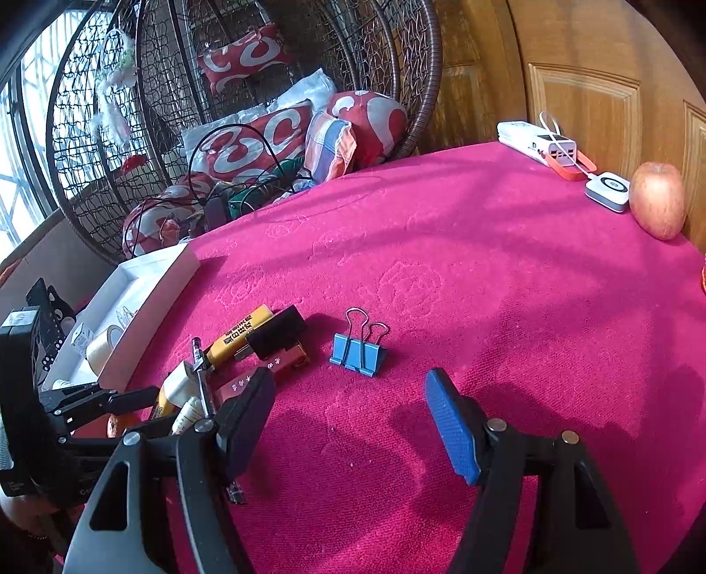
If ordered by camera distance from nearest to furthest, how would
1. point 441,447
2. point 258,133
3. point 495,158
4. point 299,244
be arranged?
point 441,447 → point 299,244 → point 495,158 → point 258,133

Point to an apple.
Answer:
(658, 199)

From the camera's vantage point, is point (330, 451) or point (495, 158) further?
point (495, 158)

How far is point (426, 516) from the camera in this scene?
0.095m

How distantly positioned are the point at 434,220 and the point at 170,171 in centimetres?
91.0

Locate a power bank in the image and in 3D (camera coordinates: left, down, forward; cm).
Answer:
(536, 139), at (-27.7, -23.6, 28.1)

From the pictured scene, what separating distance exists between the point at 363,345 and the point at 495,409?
8.6cm

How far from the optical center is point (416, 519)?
3.75 inches

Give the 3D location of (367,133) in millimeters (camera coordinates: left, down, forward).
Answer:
(-27, -259, 370)

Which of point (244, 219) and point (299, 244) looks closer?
point (299, 244)

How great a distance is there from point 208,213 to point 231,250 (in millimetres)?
160

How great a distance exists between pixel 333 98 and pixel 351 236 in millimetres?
382

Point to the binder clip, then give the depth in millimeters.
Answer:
[358,353], 165 millimeters

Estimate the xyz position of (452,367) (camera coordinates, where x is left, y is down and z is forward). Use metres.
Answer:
(-0.061, 0.041, 0.150)

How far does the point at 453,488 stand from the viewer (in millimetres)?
102

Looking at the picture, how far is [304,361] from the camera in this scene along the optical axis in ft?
0.604

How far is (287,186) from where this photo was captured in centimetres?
60.7

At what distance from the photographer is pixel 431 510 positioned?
3.82 inches

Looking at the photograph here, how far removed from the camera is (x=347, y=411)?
0.495ft

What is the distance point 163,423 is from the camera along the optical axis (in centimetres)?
14.4
